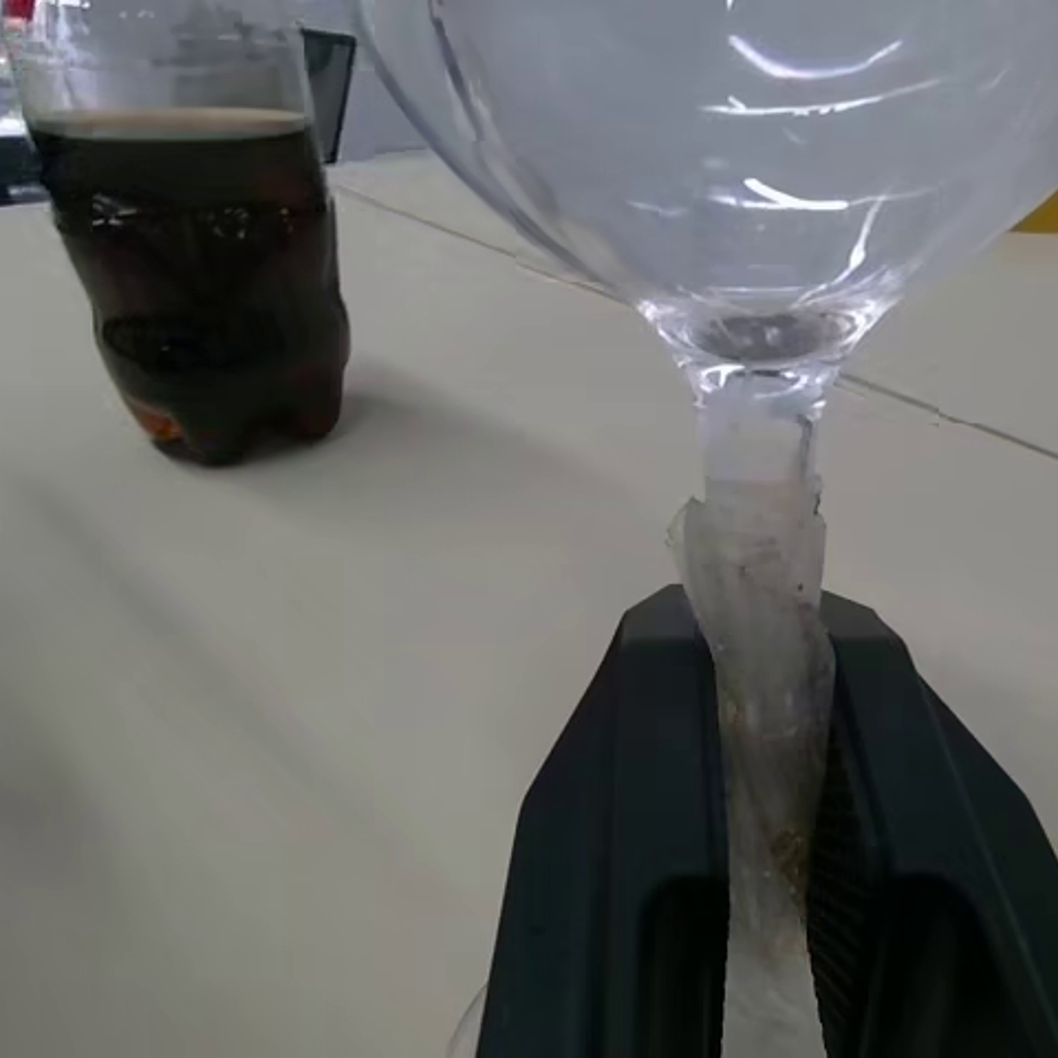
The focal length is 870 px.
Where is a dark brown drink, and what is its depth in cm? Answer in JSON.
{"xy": [197, 263], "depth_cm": 21.3}
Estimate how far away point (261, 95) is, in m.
0.219
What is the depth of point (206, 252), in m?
0.214
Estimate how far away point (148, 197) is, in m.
0.205
